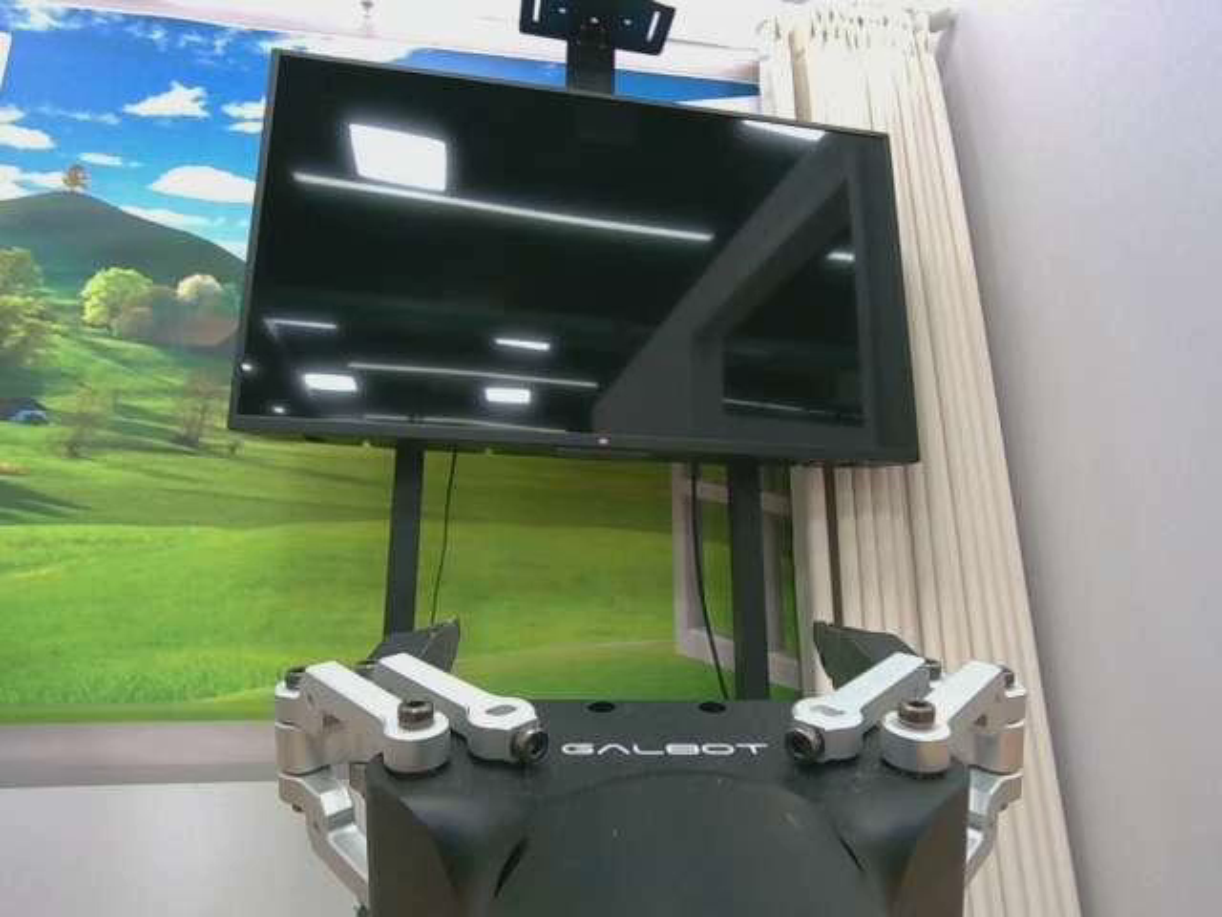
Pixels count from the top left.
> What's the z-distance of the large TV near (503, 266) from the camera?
approximately 103.8 centimetres
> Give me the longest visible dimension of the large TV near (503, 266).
approximately 94.4 centimetres
